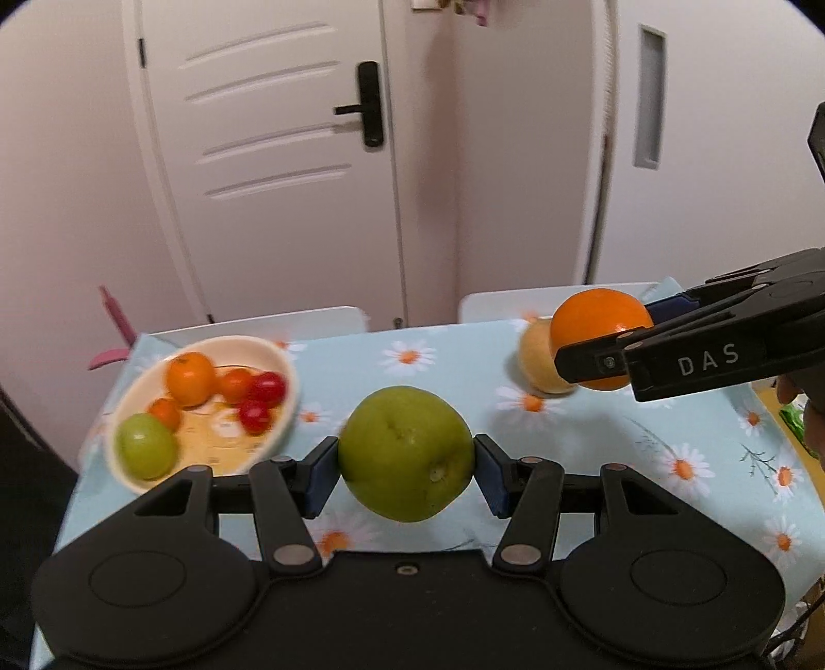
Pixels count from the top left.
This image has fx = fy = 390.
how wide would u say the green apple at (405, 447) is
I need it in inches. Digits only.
1.9
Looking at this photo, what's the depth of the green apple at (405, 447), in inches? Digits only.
4.8
